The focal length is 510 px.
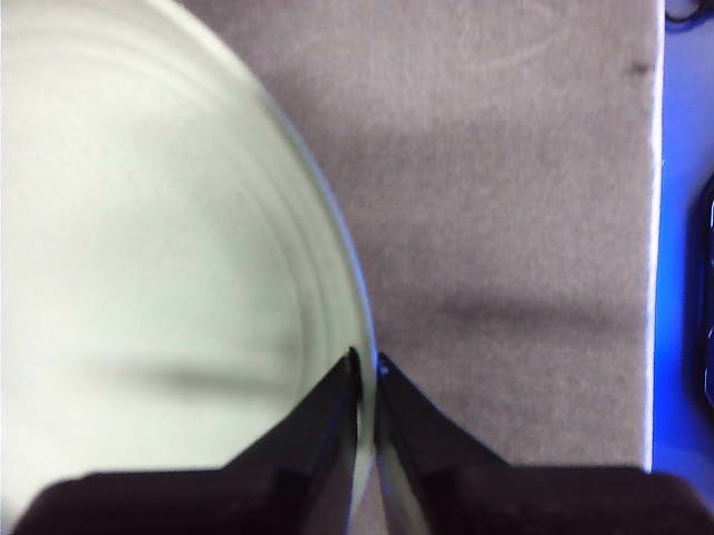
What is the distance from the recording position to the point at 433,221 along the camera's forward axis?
10.22 inches

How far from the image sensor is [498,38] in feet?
0.791

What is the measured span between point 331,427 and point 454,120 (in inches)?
7.77

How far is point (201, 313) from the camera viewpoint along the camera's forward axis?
165 mm

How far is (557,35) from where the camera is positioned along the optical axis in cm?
22.9

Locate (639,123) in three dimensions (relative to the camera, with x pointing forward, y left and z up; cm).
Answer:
(21.4, -11.5, 6.1)

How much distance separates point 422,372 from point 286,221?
14.3 cm

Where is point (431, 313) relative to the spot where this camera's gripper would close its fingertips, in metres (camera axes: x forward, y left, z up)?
(0.129, -0.034, 0.003)

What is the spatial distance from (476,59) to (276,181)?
0.479 feet

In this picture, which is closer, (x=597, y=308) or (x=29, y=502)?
(x=29, y=502)

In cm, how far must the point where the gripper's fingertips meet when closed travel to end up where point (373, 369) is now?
0.7

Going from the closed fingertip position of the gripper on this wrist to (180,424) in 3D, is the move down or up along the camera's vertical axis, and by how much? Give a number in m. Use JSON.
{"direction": "down", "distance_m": 0.027}

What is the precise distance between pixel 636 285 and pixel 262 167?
6.49 inches

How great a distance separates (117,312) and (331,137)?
15.9cm

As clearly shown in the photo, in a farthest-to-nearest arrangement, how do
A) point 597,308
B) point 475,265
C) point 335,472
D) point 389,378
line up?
point 475,265 > point 597,308 > point 389,378 > point 335,472

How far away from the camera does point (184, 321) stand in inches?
6.61

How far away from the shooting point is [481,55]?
0.805ft

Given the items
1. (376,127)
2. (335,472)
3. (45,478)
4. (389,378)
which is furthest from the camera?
(376,127)

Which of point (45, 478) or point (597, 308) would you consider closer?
point (45, 478)

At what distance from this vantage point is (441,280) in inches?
10.18

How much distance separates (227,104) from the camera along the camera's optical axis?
14.6 centimetres

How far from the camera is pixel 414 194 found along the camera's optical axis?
26.4 centimetres

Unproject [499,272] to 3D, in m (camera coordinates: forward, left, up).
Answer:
(0.245, -0.065, -0.002)

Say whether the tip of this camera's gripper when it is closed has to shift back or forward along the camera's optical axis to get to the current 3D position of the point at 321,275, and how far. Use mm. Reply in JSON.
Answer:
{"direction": "forward", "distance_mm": 21}

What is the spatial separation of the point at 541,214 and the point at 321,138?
13.0cm

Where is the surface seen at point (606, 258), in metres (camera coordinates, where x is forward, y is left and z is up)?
(0.222, -0.105, 0.004)

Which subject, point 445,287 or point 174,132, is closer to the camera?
point 174,132
